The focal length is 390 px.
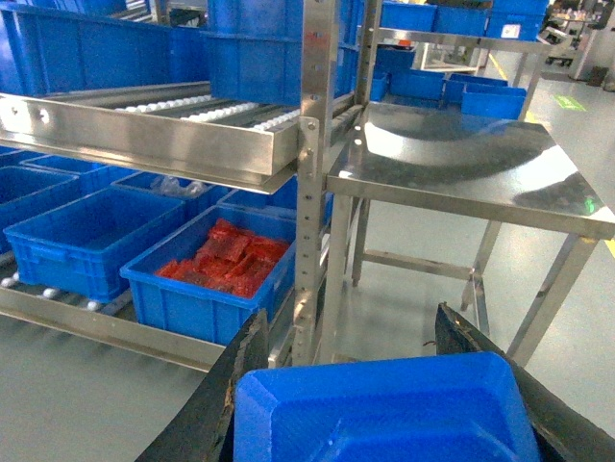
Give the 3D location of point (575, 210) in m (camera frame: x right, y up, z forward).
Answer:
(0.493, 0.059, 0.734)

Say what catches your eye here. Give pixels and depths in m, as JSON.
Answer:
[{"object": "blue bin", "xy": [58, 265], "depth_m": 1.045}]

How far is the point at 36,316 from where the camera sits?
3.545 ft

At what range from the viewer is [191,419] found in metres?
0.063

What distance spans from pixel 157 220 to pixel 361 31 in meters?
0.857

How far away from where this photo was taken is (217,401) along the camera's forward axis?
6.5 cm

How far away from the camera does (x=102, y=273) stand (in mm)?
1021

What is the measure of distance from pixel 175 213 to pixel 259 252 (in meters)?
0.322

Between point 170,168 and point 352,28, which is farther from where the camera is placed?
point 352,28

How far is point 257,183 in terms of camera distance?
2.149 feet

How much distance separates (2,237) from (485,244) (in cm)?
163.5

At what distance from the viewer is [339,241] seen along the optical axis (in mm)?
890

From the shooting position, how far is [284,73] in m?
1.021

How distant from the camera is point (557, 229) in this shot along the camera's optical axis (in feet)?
2.382

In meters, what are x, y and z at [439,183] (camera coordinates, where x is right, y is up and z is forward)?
(0.256, 0.120, 0.805)

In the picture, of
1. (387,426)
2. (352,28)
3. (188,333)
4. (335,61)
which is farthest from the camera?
(352,28)

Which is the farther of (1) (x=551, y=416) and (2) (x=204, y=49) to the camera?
(2) (x=204, y=49)

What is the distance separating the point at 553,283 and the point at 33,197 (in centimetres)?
154.0
